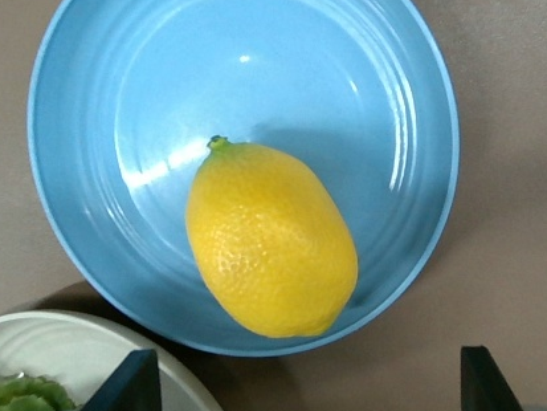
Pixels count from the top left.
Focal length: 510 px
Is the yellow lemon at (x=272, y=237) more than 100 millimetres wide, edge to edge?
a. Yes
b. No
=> b
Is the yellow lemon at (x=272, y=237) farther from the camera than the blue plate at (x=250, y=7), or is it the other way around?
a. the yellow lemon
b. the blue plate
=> b
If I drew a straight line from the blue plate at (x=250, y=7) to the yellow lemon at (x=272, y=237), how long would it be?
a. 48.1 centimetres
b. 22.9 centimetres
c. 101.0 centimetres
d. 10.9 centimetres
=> d
